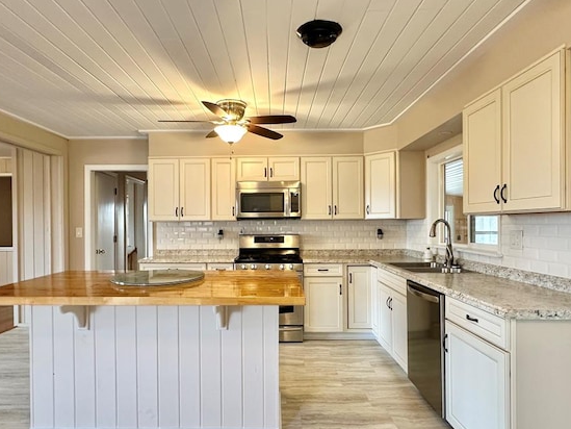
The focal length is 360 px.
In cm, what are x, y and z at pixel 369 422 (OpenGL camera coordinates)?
(55, -137, -236)

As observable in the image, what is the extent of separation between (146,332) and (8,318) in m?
3.94

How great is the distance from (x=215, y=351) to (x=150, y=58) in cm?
196

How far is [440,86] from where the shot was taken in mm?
2958

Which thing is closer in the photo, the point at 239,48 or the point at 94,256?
the point at 239,48

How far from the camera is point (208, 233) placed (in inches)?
177

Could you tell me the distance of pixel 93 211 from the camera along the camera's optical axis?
4.58 m

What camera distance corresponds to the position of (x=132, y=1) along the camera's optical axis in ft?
5.87

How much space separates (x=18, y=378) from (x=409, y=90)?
13.4 feet

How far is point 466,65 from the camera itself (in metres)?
2.55

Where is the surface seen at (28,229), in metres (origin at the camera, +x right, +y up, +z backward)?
(-3.22, -0.19, -4.35)

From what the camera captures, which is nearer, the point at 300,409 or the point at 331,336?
the point at 300,409

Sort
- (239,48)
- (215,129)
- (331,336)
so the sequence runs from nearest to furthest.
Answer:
1. (239,48)
2. (215,129)
3. (331,336)

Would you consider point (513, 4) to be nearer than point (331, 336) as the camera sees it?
Yes

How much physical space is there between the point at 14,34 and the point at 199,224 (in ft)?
9.01

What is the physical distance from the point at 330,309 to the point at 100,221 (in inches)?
130

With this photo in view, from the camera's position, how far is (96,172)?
4665 mm

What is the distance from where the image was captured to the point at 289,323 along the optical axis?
3.90 m

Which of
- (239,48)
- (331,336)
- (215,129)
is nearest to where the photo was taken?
(239,48)

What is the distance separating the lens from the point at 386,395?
273 centimetres

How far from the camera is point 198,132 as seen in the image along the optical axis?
4.28 m

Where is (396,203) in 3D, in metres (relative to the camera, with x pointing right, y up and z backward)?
(1.24, 0.12, -4.08)

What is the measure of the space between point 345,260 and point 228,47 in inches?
101
